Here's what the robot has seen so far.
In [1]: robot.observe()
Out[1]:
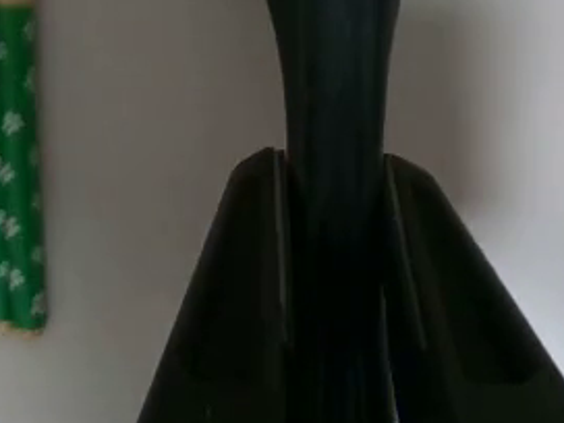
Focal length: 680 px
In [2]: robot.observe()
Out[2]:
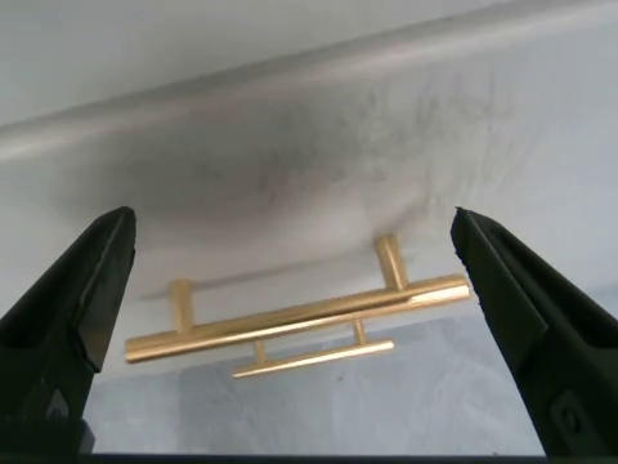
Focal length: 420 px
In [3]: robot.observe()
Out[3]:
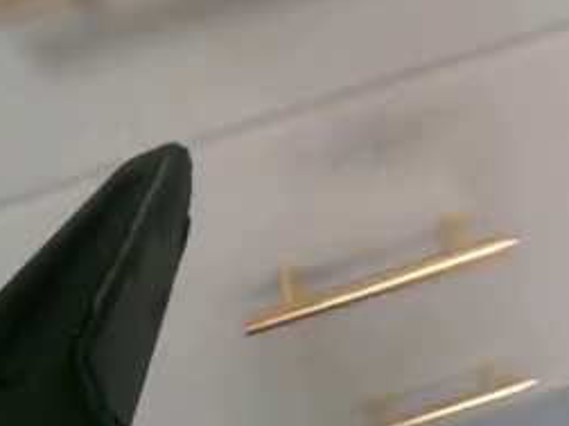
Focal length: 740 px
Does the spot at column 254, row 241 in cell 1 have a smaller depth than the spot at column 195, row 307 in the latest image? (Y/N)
Y
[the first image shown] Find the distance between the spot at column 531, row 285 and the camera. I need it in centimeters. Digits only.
16.5
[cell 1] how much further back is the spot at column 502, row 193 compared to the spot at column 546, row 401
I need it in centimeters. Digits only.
8.0
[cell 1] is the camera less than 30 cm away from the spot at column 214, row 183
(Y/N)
Y
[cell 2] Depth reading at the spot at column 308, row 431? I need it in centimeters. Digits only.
54.0
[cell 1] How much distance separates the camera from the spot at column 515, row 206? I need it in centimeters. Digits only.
15.9
